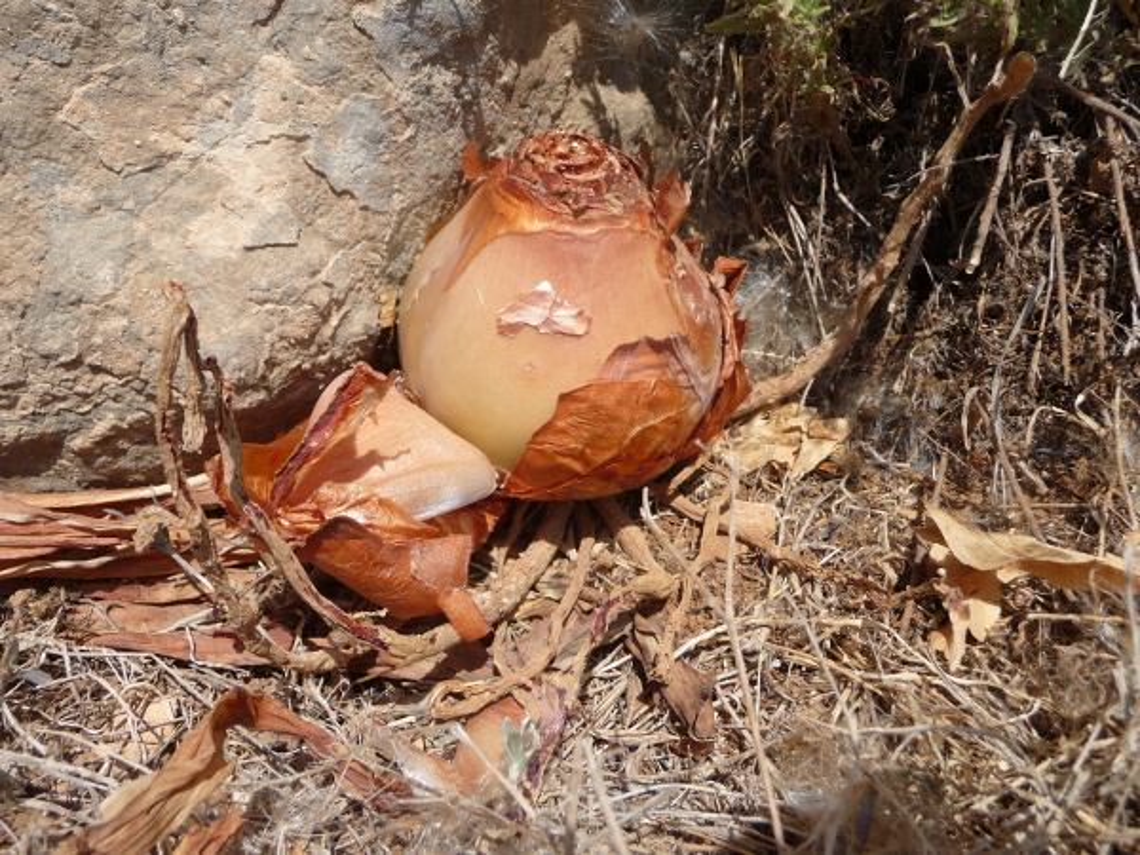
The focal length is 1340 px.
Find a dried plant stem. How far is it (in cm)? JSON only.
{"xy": [187, 500], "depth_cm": 42.2}
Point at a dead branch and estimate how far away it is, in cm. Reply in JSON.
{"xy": [890, 244], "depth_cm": 50.9}
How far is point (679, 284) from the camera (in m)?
0.467
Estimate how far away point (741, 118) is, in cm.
56.4
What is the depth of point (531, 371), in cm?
44.8
